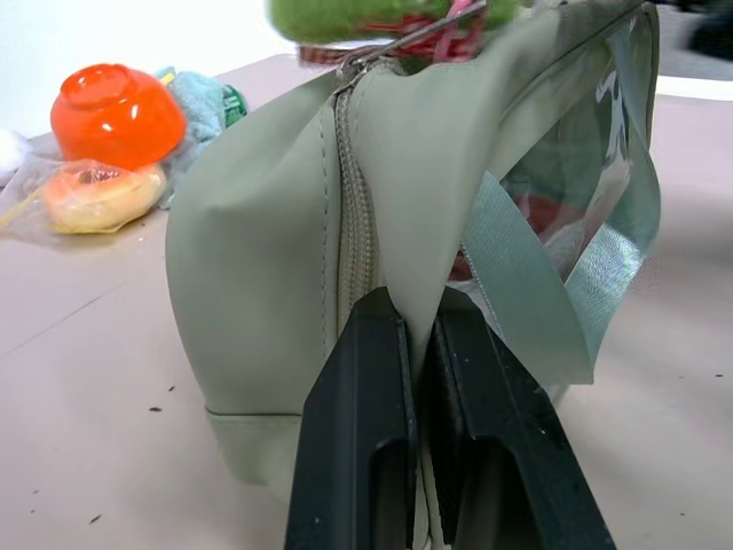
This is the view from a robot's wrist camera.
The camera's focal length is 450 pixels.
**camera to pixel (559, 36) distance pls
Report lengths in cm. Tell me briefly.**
Along the camera's viewing axis, pixel (559, 36) is 12.0 centimeters out.

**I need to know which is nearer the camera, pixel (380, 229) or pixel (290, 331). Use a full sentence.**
Checking pixel (380, 229) against pixel (290, 331), the one with less depth is pixel (380, 229).

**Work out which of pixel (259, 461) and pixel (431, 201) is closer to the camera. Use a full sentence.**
When pixel (259, 461) and pixel (431, 201) are compared by distance to the camera, the closer is pixel (431, 201).

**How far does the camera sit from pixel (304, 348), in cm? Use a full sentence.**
The estimated depth of pixel (304, 348) from the camera is 11.5 centimeters.

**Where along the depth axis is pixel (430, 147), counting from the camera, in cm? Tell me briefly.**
The depth of pixel (430, 147) is 8.4 centimeters.

